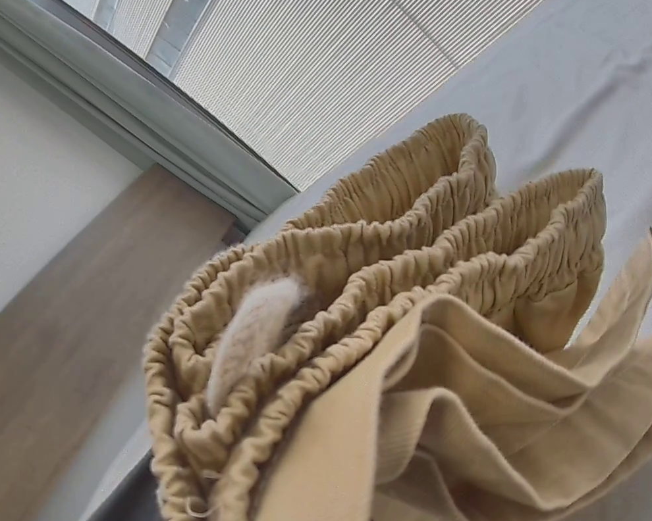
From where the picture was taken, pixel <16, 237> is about 0.76 metres away.
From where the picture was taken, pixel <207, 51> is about 0.99 metres away.
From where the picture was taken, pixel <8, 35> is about 0.77 metres away.
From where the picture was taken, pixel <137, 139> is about 1.08 metres away.
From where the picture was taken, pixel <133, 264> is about 0.95 metres away.
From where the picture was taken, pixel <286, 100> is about 1.06 metres away.
